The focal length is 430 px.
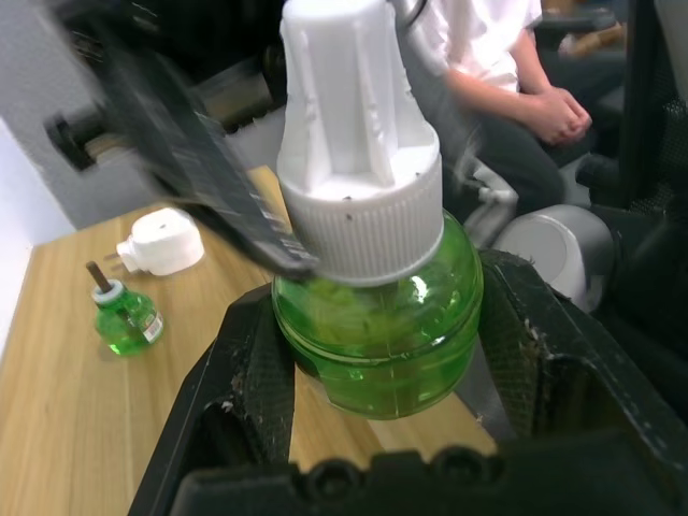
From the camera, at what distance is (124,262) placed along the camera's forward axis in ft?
1.317

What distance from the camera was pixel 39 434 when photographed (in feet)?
0.944

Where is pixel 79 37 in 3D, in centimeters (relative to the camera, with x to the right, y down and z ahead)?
(-5.2, -4.3, 8.2)

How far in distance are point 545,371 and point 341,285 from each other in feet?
0.112

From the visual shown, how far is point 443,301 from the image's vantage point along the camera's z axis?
0.246ft

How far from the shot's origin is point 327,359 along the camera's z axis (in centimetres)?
7.7

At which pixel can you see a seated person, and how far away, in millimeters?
(495, 55), 910 millimeters

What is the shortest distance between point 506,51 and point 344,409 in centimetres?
101.9

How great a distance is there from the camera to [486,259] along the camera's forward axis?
0.276 feet

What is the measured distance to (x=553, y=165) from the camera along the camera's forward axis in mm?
885

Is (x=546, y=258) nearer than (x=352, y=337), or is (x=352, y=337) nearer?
(x=352, y=337)

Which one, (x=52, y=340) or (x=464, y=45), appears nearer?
(x=52, y=340)

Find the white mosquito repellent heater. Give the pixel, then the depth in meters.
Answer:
[159,242], 0.381 meters

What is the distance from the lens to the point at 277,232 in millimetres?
71

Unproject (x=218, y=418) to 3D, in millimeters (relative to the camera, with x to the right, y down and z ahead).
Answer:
(-19, 24, 64)

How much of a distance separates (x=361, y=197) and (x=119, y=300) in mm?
316

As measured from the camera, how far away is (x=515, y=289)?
0.075 meters

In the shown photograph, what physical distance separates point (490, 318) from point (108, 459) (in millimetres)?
281

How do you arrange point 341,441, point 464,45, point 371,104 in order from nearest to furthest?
point 371,104 < point 341,441 < point 464,45
